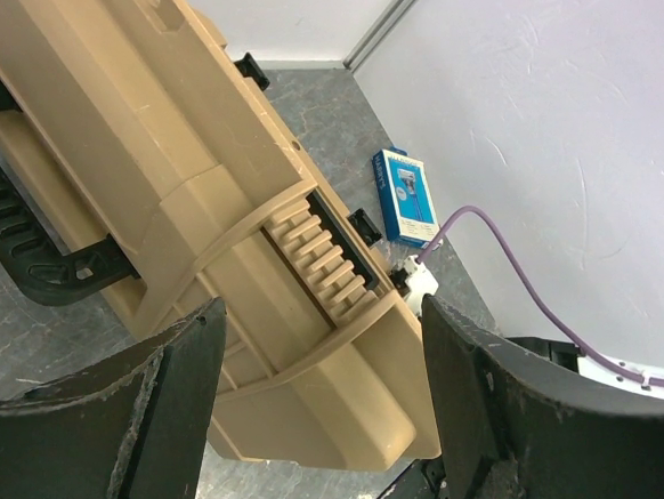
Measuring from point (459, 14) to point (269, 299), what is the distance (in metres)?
0.848

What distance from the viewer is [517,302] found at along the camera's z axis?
0.910m

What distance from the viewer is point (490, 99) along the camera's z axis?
84.0 centimetres

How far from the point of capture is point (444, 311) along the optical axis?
0.126m

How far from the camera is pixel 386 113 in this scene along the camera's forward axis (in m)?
1.003

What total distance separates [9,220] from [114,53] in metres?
0.104

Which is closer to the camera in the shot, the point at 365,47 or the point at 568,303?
the point at 568,303

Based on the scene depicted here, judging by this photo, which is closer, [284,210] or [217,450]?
[284,210]

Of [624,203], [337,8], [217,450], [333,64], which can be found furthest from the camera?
[333,64]

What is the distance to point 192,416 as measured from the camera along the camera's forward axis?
0.111 m

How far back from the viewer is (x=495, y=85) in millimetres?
824

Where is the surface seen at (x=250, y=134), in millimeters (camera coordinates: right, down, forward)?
(-32, -44, 172)

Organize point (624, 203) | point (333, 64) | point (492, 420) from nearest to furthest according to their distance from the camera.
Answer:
point (492, 420)
point (624, 203)
point (333, 64)

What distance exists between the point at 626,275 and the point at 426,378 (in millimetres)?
750

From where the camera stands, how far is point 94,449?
0.213 feet

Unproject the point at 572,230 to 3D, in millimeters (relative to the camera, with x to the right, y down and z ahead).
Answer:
(432, -35, 802)

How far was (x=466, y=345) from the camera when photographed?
10.1 centimetres

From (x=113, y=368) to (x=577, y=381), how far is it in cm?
8.7

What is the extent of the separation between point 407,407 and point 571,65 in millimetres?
756

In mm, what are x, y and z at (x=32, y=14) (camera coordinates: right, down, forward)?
(-121, -95, 177)

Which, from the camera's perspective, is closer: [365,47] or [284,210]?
[284,210]

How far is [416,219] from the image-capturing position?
0.845 m

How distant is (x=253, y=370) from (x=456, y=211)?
2.601ft
